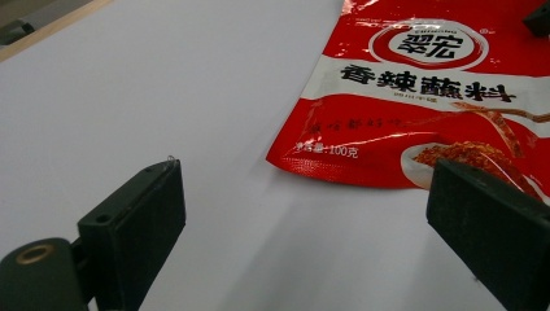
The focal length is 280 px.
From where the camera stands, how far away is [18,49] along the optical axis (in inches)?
13.58

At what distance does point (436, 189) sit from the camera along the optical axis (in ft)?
0.296

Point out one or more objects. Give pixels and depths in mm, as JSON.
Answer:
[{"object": "white table", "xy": [131, 84], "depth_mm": 247}]

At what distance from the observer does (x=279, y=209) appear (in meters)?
0.161

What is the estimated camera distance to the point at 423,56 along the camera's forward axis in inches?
8.50

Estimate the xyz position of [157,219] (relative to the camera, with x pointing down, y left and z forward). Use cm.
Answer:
(1.8, 3.2, 7.8)

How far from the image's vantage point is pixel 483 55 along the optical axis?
0.204 metres

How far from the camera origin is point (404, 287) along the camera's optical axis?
13.0cm

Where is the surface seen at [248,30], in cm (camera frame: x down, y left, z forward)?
(-12.3, 2.5, 27.7)

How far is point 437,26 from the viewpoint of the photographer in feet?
0.750

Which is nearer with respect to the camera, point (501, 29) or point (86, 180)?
point (86, 180)

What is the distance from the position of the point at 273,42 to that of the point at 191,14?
11.6 cm

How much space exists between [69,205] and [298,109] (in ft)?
0.535

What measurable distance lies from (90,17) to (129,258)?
0.380 meters

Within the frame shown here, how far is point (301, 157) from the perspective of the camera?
165mm

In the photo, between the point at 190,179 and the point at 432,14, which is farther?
the point at 432,14

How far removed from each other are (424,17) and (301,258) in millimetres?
226

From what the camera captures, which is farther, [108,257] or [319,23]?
[319,23]
